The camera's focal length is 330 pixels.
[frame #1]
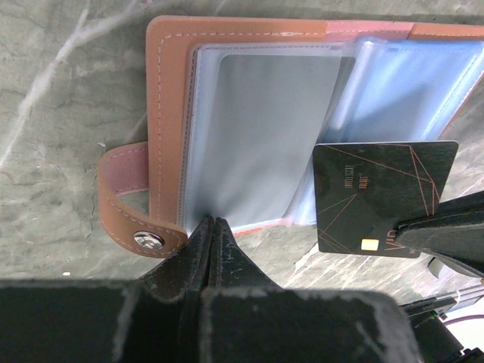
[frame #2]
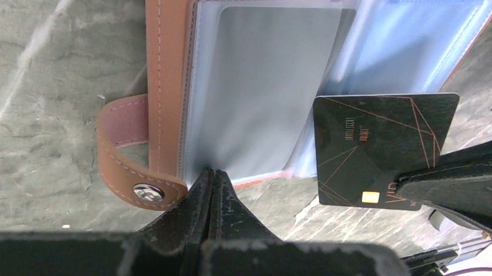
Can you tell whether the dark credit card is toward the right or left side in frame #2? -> Right.
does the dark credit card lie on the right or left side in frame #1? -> Right.
